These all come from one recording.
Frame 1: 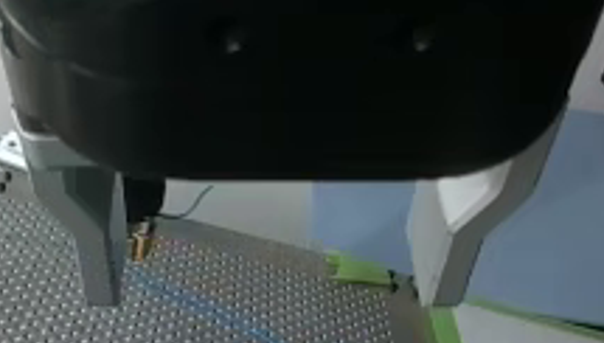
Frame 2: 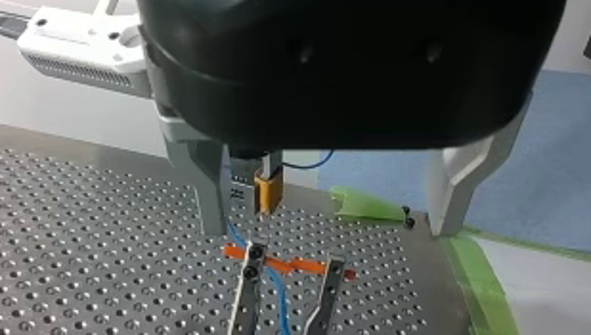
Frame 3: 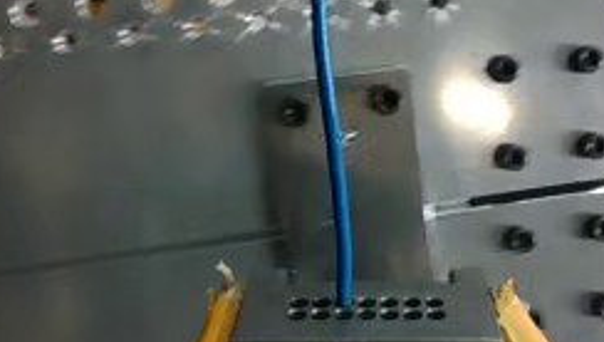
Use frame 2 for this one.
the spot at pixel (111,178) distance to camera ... 22.8 in.
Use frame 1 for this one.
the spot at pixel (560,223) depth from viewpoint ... 51.0 in.
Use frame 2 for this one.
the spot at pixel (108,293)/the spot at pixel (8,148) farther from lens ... The spot at pixel (8,148).
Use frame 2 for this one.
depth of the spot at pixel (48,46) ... 11.1 in.
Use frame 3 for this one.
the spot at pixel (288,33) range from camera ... 9.7 in.
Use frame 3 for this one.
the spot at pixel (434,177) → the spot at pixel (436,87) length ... 1.2 in.
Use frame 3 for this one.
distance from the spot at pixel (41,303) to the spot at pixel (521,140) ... 6.7 in.
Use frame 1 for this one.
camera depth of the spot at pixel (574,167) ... 55.4 in.
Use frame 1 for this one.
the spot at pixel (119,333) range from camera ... 32.5 in.
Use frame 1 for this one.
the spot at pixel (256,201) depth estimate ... 61.4 in.
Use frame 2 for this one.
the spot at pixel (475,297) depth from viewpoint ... 20.1 in.
